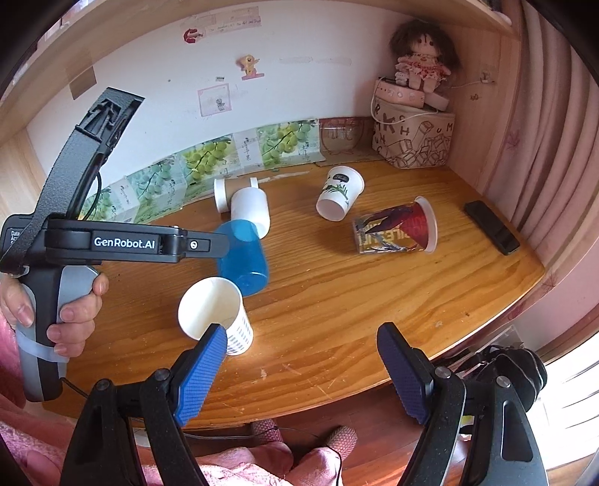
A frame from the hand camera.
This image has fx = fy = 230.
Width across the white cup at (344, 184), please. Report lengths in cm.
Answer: I'd put it at 6 cm.
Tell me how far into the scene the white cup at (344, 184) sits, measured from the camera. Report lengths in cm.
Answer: Looks like 37 cm.
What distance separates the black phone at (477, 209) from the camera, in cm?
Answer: Close to 39 cm.
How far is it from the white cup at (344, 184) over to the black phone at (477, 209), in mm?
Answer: About 316 mm apart.
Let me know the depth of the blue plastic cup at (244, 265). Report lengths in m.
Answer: The camera is 0.29 m from the blue plastic cup at (244, 265).
